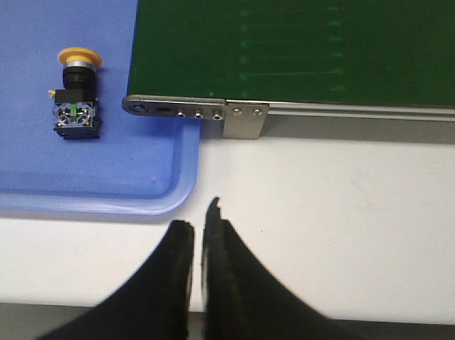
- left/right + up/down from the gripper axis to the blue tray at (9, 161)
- Left: 0.165 m; down: 0.053 m.
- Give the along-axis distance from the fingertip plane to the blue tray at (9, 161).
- Around 0.228 m.
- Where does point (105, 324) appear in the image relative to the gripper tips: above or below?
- Below.
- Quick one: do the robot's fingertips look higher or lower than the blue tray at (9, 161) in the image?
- Lower.
